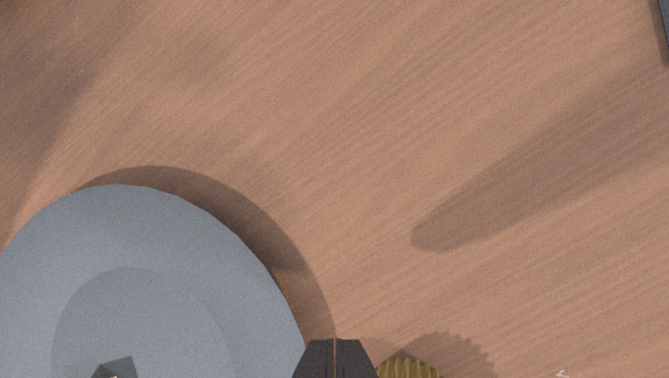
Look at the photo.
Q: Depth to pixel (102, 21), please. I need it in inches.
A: 7.4 in.
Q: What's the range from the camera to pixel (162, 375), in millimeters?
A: 177 mm.
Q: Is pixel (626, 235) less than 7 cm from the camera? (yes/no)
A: No.
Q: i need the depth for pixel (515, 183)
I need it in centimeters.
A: 13.8 cm.
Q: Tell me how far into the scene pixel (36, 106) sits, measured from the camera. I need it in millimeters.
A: 202 mm.
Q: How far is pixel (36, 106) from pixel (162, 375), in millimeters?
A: 186 mm.
